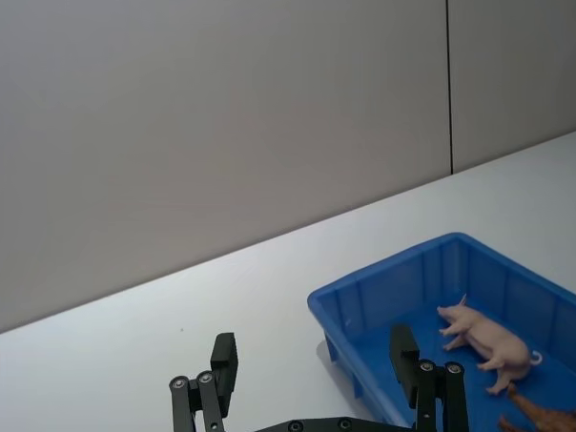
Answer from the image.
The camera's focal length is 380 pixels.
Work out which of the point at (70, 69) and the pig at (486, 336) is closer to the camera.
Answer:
pig at (486, 336)
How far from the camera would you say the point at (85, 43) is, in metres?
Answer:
0.448
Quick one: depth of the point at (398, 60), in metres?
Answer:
0.571
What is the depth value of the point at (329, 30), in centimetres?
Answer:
52.5
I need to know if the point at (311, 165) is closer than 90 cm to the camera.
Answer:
Yes
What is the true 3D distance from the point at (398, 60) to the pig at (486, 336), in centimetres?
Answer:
42.5
